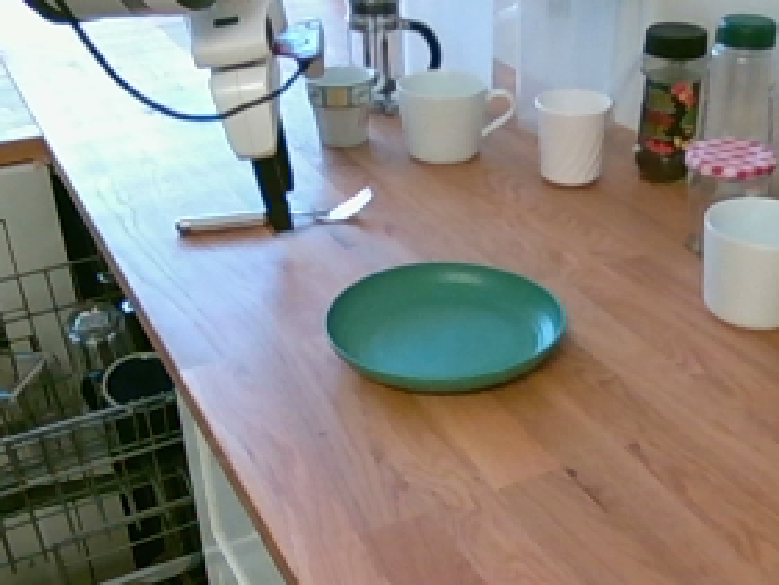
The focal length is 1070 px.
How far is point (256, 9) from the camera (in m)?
0.91
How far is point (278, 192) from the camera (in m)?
0.99
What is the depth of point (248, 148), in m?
0.91
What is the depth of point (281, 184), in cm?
98.3
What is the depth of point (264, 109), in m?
0.90
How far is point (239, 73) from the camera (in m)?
0.89
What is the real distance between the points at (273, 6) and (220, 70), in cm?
7.6
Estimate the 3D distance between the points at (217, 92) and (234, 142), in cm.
4.3
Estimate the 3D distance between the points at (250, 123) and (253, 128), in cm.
0.5
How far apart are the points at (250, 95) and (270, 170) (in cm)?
9.1
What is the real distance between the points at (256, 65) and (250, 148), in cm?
6.9
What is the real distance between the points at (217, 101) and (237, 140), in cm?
3.5
